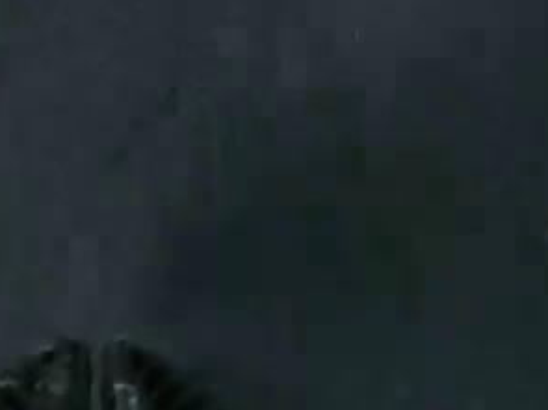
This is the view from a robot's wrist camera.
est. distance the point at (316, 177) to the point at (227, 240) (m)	0.018
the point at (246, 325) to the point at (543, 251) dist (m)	0.050
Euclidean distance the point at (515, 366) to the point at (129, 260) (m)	0.067
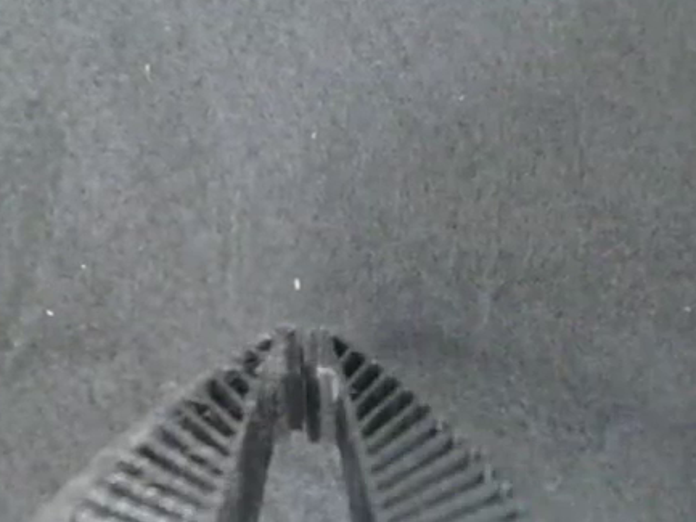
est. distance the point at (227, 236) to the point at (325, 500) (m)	0.052
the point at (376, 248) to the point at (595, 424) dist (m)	0.050
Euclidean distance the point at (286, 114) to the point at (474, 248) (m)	0.041
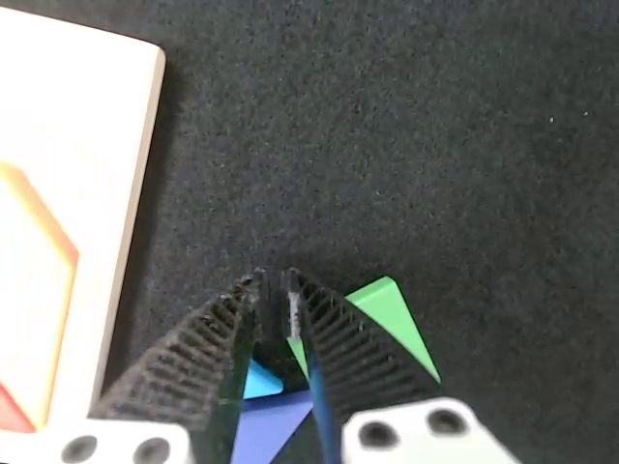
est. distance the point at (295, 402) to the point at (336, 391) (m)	0.043
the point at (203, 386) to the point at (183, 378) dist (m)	0.005
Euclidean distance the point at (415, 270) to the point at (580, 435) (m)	0.079
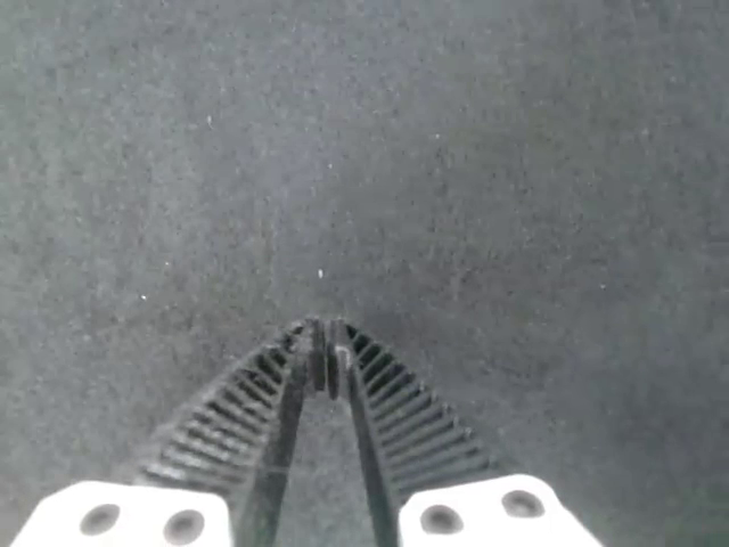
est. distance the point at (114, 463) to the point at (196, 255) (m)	0.063
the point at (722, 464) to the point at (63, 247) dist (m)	0.177
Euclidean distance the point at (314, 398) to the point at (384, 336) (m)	0.024
